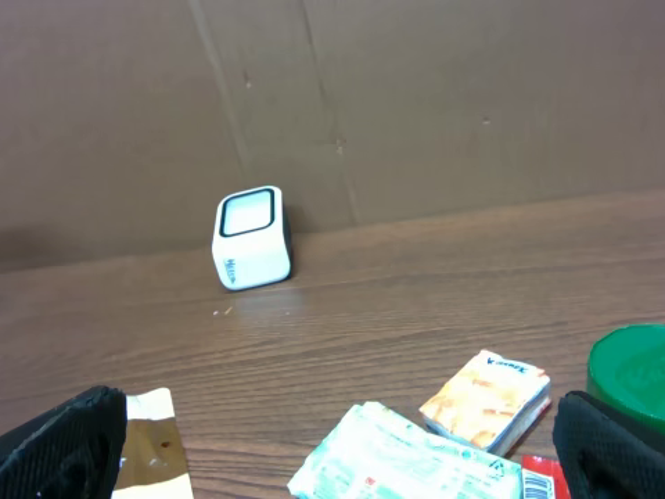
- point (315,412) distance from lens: 0.35 m.
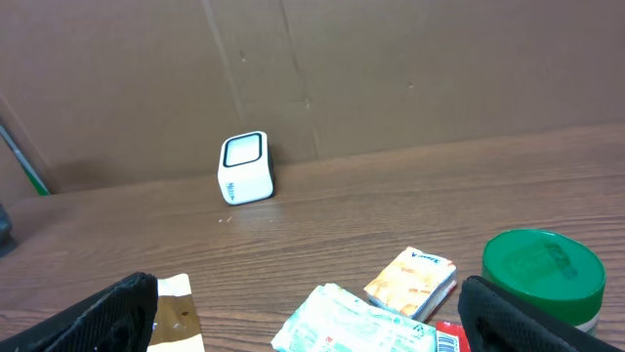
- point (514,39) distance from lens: 0.49 m.
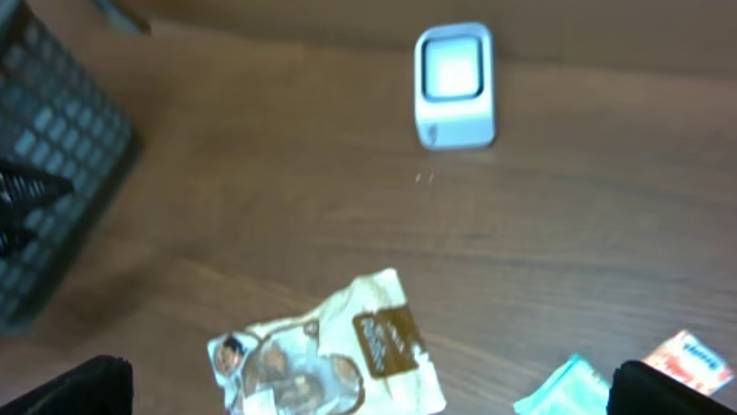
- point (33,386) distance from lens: 0.64 m.
